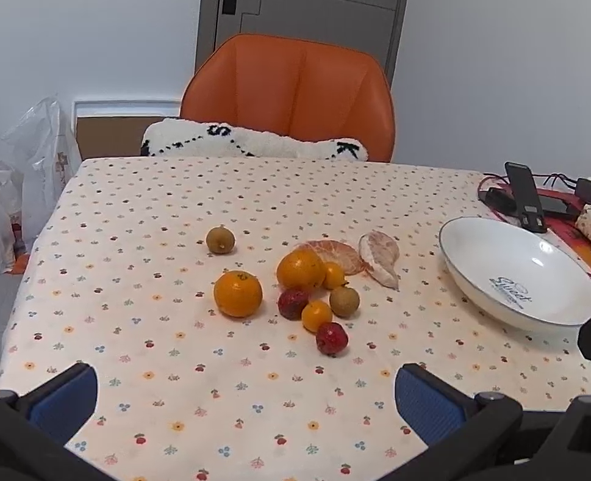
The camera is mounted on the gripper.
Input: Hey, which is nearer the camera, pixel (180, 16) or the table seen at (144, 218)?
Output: The table seen at (144, 218).
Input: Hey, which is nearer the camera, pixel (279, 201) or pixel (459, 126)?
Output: Pixel (279, 201).
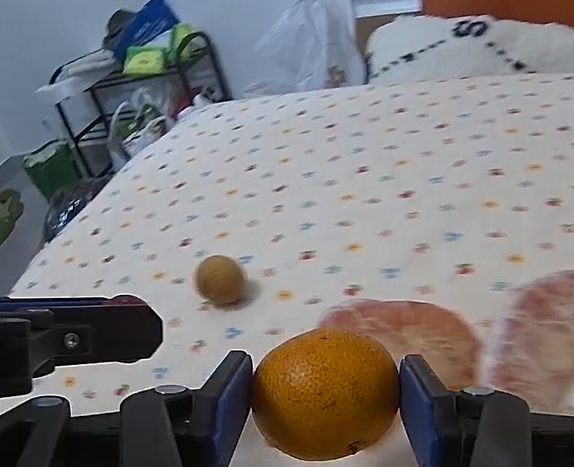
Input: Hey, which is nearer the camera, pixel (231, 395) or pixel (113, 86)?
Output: Pixel (231, 395).
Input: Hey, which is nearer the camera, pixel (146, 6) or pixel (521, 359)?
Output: Pixel (521, 359).
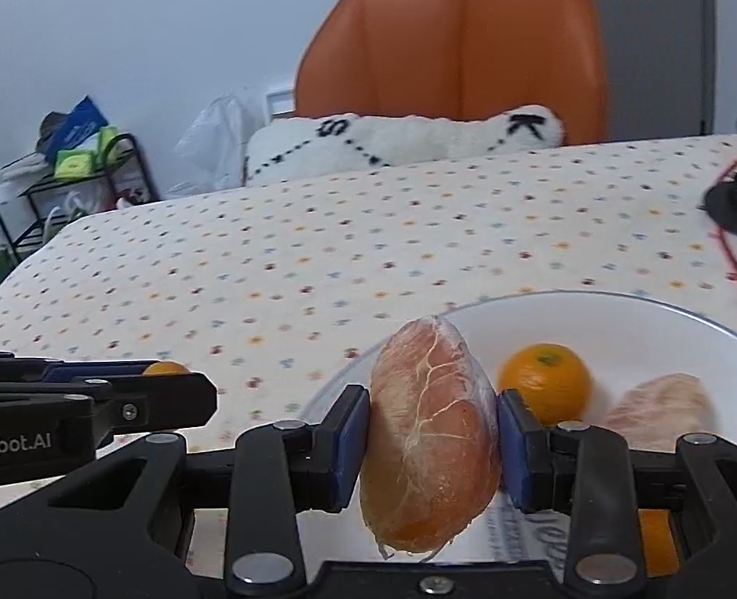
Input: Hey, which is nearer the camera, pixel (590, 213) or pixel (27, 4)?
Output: Pixel (590, 213).
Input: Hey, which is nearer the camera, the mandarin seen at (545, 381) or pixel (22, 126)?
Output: The mandarin seen at (545, 381).
